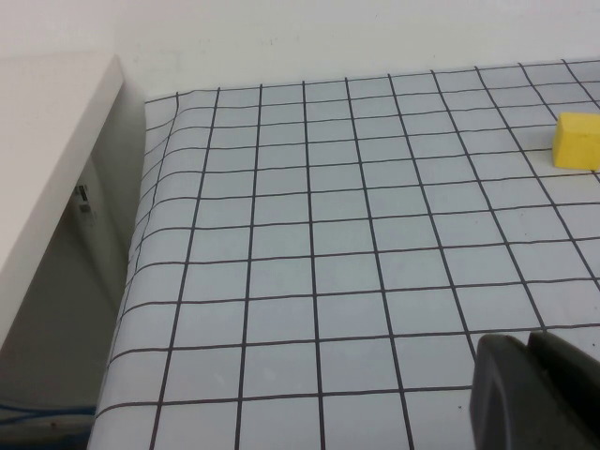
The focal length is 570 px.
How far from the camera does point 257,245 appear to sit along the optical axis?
18.79 inches

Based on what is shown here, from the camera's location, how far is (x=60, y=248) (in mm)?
783

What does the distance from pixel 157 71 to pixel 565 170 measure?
18.22 inches

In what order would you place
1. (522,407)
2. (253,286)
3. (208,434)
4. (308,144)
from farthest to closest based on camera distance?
(308,144), (253,286), (208,434), (522,407)

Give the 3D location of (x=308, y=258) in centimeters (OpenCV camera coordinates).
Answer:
(0.5, 2.2, 46.2)

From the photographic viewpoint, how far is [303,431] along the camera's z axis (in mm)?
344

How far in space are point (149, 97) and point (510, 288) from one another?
487 millimetres

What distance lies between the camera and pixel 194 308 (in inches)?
16.69

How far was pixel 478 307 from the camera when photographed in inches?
16.27

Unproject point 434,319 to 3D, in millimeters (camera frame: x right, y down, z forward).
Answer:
(94, 63, 407)

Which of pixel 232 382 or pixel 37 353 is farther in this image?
pixel 37 353

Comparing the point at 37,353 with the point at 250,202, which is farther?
the point at 37,353

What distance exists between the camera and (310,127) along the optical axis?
62.5 centimetres

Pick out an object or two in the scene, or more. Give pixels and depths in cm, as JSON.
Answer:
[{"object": "yellow block", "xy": [575, 140], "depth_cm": 52.5}]

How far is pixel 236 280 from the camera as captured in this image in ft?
1.460

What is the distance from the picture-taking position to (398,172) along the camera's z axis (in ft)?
1.805

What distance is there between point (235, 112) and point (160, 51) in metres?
0.114

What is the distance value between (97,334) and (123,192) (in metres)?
0.253
